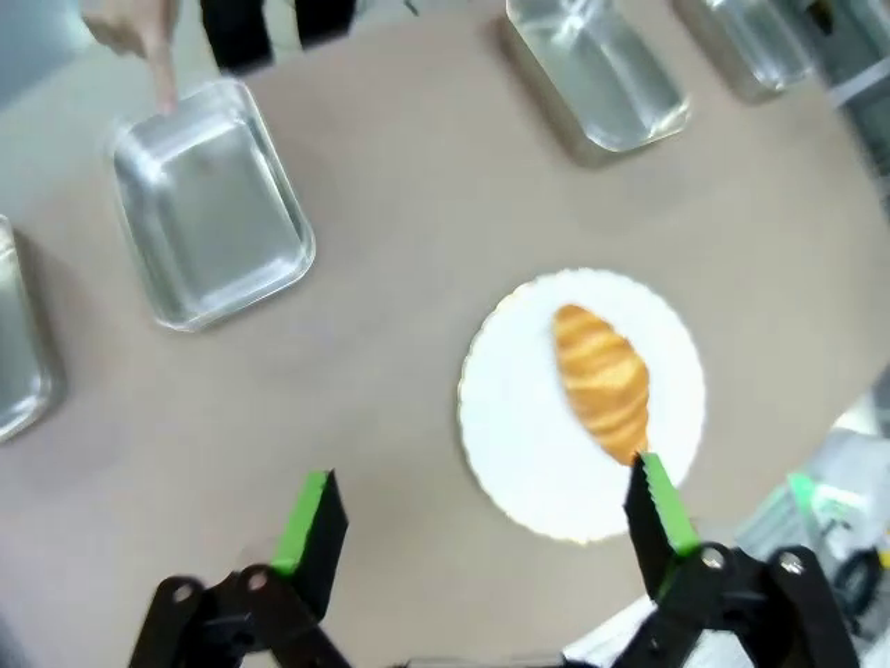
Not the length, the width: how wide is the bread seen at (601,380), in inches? About 2.7 in, judging by the image.
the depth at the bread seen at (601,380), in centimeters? 37.1 cm from the camera.
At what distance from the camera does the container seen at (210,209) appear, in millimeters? Looks like 380 mm.
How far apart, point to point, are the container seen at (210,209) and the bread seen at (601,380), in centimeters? Straight line: 34.4 cm.
